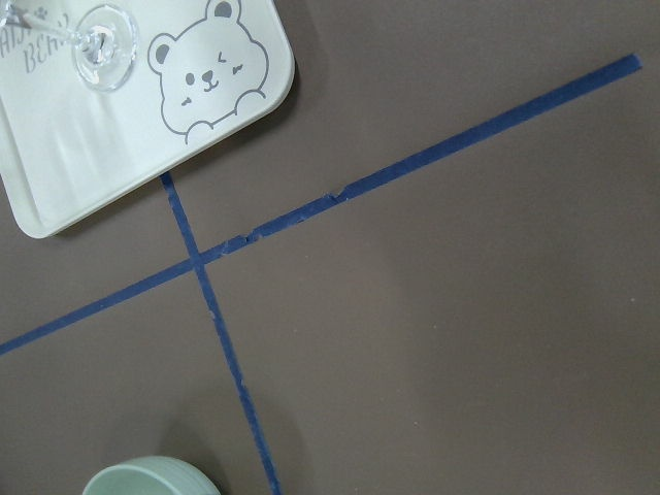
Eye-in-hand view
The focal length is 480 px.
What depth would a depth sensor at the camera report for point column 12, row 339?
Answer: The depth is 0.476 m.
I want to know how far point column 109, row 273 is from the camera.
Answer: That's 0.420 m.
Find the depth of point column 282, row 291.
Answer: Close to 0.357 m.
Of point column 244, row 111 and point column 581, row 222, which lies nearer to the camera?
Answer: Point column 581, row 222 is nearer the lens.
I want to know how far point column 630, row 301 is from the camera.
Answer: 0.273 m from the camera.
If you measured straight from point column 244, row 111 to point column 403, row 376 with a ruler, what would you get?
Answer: The distance is about 0.222 m.
